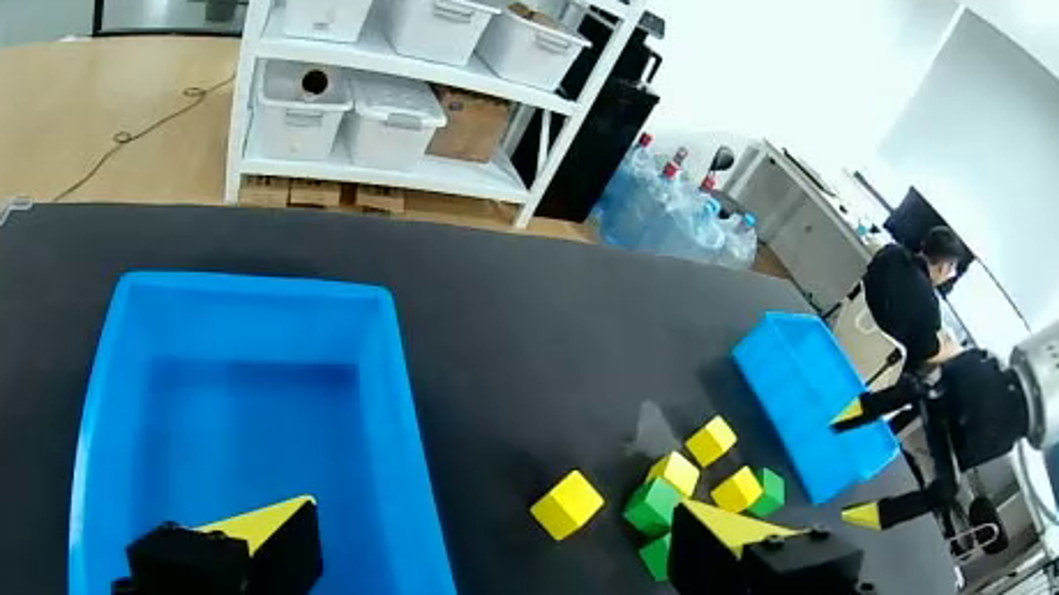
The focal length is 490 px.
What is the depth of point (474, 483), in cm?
30.8
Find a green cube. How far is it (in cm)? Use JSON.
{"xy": [651, 503], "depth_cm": 31.6}
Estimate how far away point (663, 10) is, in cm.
169.0
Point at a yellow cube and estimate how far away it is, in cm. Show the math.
Location: (571, 503)
Edges: (543, 528), (591, 484)
Size in the image = sqrt((591 - 543)^2 + (528 - 484)^2) = 65 px
Real size ≈ 4.2 cm
Distance = focal length * real size / size in the image = 490 * 4.2 / 65 = 31.7 cm
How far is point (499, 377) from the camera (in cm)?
37.8
